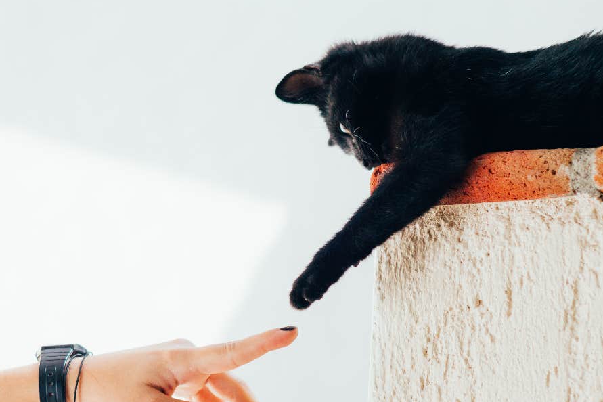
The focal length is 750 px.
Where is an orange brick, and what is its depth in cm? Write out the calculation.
Pixel: (507, 176)
Edges: (371, 187), (568, 172)
Apparent span = sqrt((568 - 371)^2 + (187 - 172)^2) = 198 px
Actual span ≈ 17.0 cm
Distance = focal length * actual span / apparent span = 750 * 17.0 / 198 = 64.4 cm
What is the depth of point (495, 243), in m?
0.65
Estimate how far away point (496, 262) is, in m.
0.65
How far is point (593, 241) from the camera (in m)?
0.60
